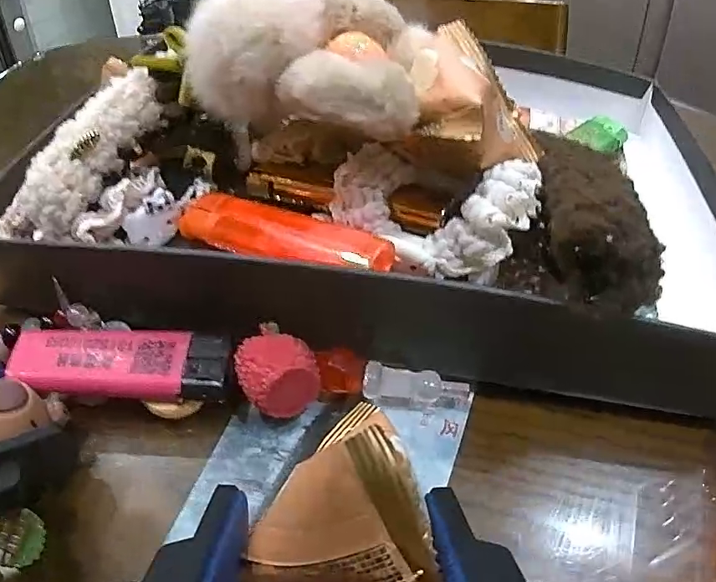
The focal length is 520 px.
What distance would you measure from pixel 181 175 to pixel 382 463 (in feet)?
0.49

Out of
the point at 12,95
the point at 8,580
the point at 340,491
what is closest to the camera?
the point at 340,491

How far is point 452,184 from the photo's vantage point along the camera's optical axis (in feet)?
0.55

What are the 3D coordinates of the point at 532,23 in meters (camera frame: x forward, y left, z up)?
(0.424, -0.166, 0.259)

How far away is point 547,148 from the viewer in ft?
0.54

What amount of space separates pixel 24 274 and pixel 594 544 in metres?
0.21

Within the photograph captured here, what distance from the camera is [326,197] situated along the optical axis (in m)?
0.18

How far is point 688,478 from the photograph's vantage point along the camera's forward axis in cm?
13.5

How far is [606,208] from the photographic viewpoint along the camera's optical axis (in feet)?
0.38

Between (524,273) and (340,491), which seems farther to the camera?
(524,273)

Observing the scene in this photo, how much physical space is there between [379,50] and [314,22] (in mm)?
23

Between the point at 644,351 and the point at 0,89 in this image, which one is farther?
the point at 0,89

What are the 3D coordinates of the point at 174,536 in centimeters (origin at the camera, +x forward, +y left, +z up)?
(12.7, 5.2, -6.8)

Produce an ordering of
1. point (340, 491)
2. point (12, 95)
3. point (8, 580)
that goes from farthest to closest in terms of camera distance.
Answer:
point (12, 95) → point (8, 580) → point (340, 491)

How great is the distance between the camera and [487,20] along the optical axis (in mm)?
446

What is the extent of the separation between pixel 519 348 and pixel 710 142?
0.968 ft

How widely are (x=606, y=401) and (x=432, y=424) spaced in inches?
2.42

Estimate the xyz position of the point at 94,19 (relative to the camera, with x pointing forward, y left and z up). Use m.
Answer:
(1.753, 1.076, 1.191)

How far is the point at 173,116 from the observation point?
7.36 inches

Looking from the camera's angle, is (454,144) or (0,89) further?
(0,89)

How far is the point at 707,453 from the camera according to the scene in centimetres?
14.0

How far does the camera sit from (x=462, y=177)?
16.5 centimetres

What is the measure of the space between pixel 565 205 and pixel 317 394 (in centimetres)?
8.7
